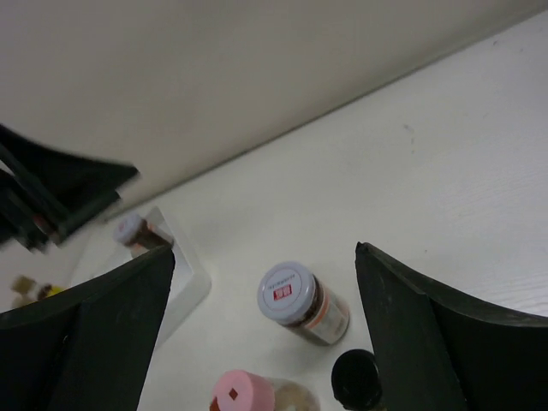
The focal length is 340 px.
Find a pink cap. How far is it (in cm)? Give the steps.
Location: (244, 392)
Edge pixels: (213, 390), (274, 390)
Span in the image = 274 - 213 = 61 px
Real span ≈ 5.3 cm
Distance = focal length × real span / span in the image = 340 × 5.3 / 61 = 29.5 cm
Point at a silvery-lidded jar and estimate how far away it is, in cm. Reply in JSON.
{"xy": [300, 301], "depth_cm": 30.9}
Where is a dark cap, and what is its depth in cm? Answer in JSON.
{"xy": [357, 377], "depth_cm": 23.6}
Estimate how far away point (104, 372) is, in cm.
8.9
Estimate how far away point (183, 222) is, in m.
0.68
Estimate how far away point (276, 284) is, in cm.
33.5
